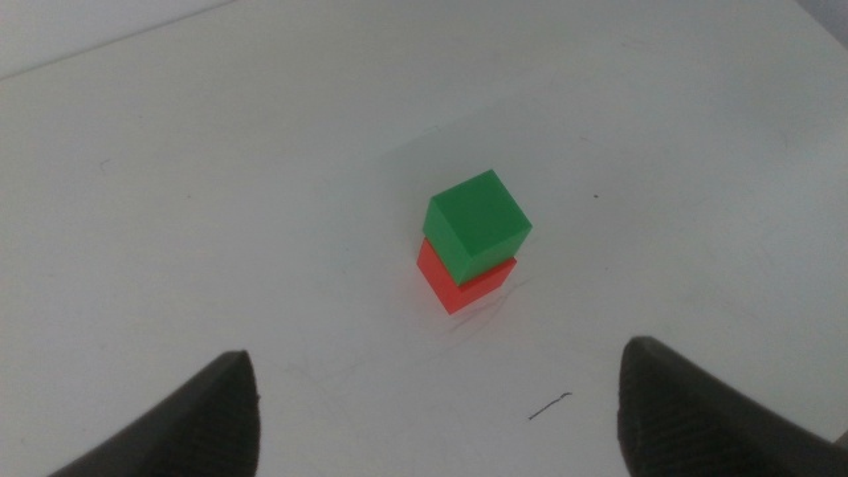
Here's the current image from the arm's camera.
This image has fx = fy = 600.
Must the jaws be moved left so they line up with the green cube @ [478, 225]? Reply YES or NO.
NO.
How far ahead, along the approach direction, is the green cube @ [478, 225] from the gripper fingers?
25.6 cm.
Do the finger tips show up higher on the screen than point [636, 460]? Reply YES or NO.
YES.
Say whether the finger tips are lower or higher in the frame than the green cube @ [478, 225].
Lower.
